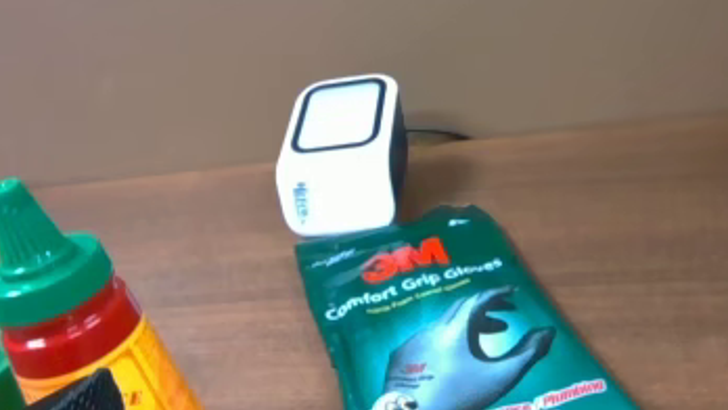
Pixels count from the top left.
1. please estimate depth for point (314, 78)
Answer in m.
0.64 m, roughly.
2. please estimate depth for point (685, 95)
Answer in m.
0.56 m, roughly.
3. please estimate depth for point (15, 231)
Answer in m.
0.24 m, roughly.
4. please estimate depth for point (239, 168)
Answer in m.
0.71 m, roughly.
